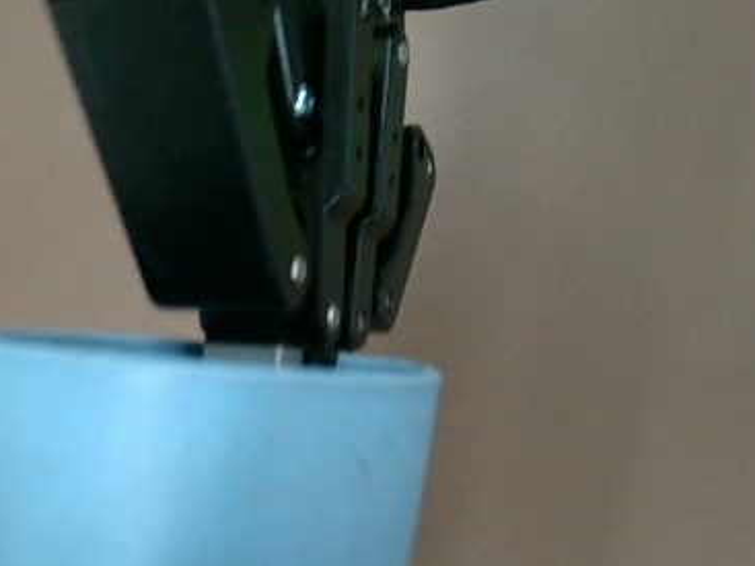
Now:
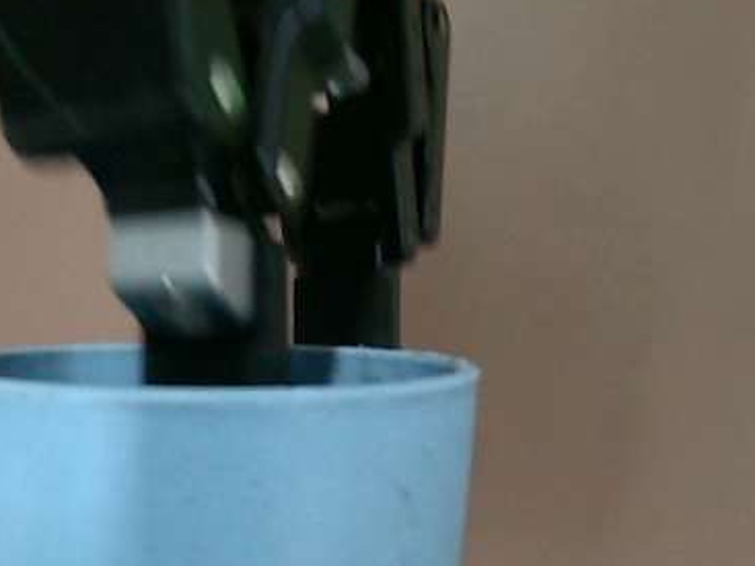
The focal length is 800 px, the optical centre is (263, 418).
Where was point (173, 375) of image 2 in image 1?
moved
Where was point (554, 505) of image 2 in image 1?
[539, 543]
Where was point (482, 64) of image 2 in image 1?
[491, 122]
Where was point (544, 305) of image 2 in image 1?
[539, 352]
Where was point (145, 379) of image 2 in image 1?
moved
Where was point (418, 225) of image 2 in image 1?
moved
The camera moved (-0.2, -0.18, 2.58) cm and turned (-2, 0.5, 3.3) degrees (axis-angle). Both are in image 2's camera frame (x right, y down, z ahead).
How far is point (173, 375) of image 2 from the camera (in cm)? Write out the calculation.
In image 1: it moved, so can't triangulate
Depth ≈ 14.7 cm
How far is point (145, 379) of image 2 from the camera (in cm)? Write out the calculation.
In image 1: it moved, so can't triangulate
Depth ≈ 15.1 cm
